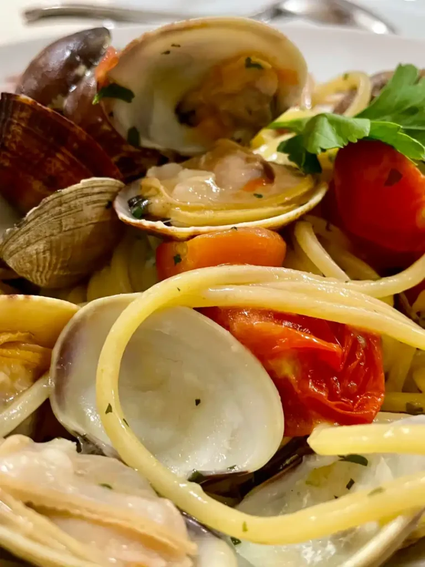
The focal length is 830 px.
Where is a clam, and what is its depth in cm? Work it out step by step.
Location: (171, 390)
Edges: (55, 345), (281, 433)
Size in the image = sqrt((281 - 55)^2 + (433 - 345)^2) = 243 px
Physical size: about 3.9 cm
Depth = focal length * physical size / size in the image = 830 * 3.9 / 243 = 13.3 cm
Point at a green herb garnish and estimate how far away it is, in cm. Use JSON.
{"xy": [114, 93], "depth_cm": 15.5}
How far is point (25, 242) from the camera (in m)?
0.142
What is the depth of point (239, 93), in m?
0.161
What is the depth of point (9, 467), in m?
0.118
